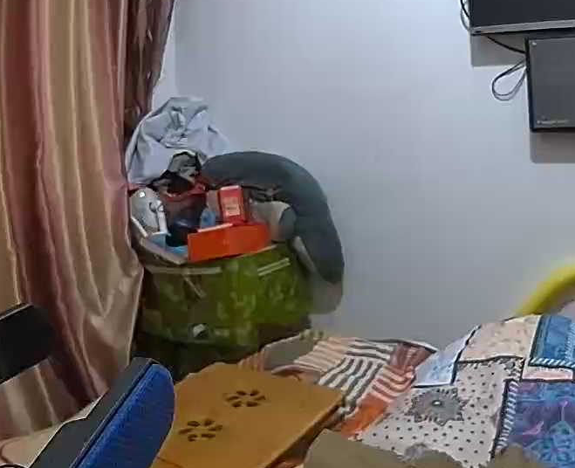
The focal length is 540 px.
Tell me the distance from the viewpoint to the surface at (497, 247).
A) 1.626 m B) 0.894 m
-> A
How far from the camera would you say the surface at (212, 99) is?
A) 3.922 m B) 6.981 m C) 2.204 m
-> C
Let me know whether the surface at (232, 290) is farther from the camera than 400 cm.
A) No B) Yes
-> A
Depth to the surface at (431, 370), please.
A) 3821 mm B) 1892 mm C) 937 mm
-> C
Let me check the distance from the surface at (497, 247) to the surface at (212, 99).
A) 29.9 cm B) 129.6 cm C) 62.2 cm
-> B
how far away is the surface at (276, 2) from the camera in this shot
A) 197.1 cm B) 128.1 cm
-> A
